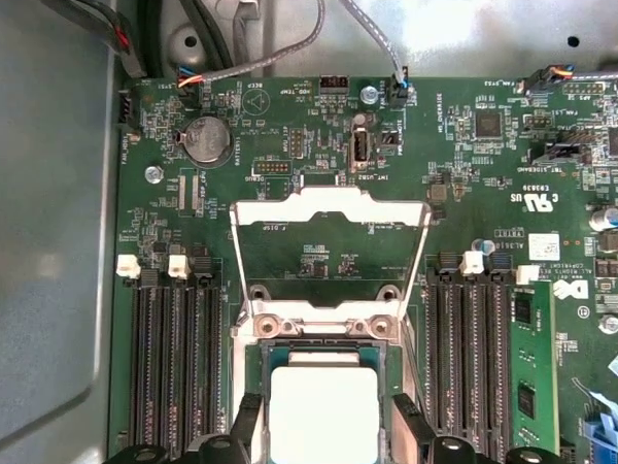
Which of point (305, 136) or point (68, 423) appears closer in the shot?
point (68, 423)

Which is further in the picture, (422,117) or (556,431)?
(422,117)

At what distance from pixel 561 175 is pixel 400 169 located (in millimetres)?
70

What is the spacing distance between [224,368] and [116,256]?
0.067m

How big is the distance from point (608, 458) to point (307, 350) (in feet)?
0.410

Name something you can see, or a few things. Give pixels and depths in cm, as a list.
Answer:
- green module (530, 367): 15.0 cm
- cpu cover (330, 205): 17.6 cm

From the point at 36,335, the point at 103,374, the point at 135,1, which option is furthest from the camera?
the point at 135,1

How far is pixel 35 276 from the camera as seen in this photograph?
0.424ft

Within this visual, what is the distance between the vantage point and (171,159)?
0.179 m

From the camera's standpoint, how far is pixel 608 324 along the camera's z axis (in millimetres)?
169

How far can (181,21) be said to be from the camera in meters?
0.201

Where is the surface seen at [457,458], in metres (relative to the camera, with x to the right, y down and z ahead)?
(0.034, 0.052, 0.093)

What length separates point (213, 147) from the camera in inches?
6.85

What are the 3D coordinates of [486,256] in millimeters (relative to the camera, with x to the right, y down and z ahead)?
(70, 10, 161)

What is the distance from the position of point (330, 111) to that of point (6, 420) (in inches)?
6.27

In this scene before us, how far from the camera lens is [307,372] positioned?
162 millimetres

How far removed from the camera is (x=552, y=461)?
0.309 feet

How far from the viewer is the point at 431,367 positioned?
168 millimetres
